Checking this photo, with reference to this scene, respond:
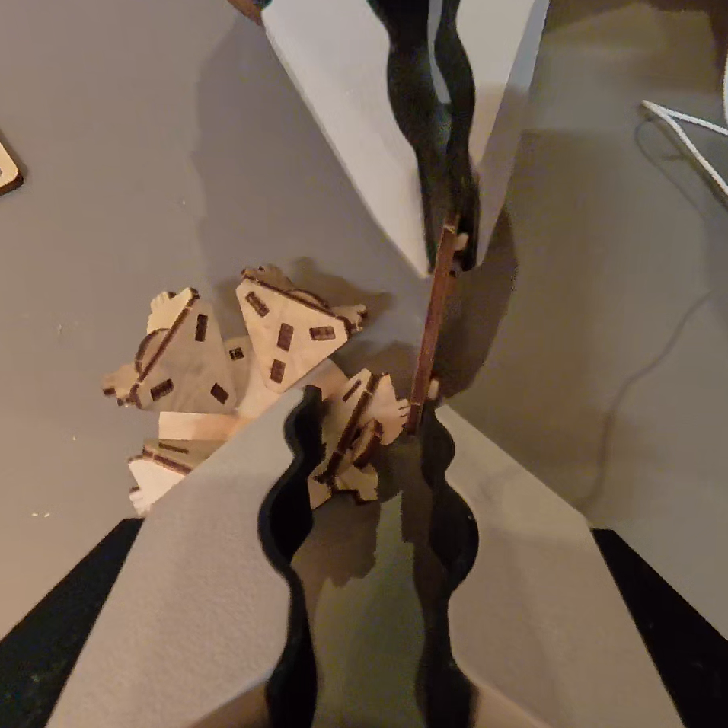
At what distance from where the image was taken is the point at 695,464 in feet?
0.546

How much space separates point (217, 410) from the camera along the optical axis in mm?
154

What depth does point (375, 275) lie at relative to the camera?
0.194 metres

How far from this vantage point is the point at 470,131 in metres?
0.143

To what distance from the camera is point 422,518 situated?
15.8 centimetres

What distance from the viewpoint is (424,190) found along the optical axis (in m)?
0.145

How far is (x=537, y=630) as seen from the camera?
7.2cm

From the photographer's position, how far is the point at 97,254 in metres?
0.195
